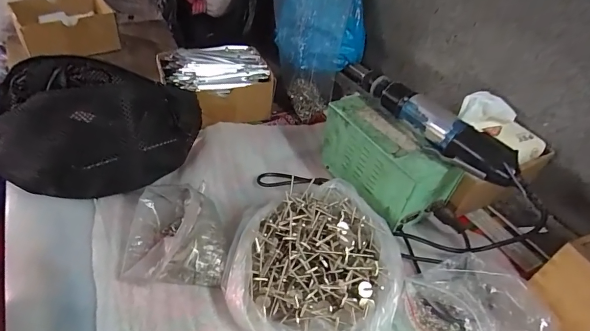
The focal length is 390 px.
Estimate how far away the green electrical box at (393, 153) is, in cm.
48.4
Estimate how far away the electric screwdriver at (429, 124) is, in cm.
44.2
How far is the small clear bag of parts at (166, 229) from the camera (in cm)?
41.5
